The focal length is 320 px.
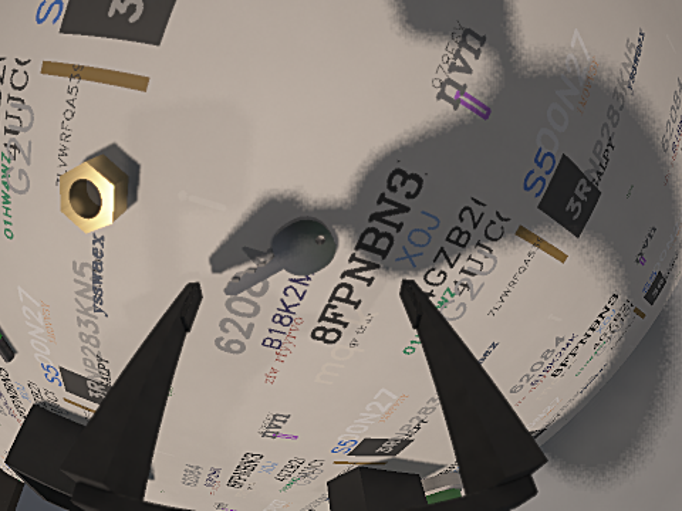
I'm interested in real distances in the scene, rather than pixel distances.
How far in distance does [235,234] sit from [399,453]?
0.241m

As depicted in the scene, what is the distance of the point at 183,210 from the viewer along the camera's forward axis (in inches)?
4.41

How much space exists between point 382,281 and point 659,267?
30.3 cm

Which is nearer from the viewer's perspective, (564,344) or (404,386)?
(404,386)

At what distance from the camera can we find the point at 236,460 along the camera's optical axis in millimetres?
213

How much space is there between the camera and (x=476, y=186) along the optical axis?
12.8 cm

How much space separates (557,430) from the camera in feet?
1.074

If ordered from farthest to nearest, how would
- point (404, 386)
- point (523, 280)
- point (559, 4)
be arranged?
point (404, 386) > point (523, 280) > point (559, 4)

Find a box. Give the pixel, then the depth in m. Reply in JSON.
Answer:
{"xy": [375, 490], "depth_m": 0.228}

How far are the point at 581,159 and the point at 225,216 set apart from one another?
17.9 cm

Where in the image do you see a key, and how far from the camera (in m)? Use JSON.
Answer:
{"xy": [290, 253], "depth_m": 0.125}

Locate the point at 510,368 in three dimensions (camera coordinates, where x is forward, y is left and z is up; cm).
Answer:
(20.4, -12.9, -8.3)

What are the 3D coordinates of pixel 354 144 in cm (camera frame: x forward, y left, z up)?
(11.2, -0.6, 4.1)

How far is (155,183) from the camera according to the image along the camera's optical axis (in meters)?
0.105

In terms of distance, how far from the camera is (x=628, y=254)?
0.176 m

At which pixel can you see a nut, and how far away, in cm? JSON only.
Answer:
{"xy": [81, 200], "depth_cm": 9.5}

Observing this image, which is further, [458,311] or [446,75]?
[458,311]

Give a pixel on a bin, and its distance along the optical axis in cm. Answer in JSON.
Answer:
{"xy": [46, 456], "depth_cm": 13.1}

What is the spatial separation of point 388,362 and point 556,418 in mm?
305

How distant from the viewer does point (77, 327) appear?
0.422 feet

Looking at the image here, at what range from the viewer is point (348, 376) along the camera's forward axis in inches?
6.82
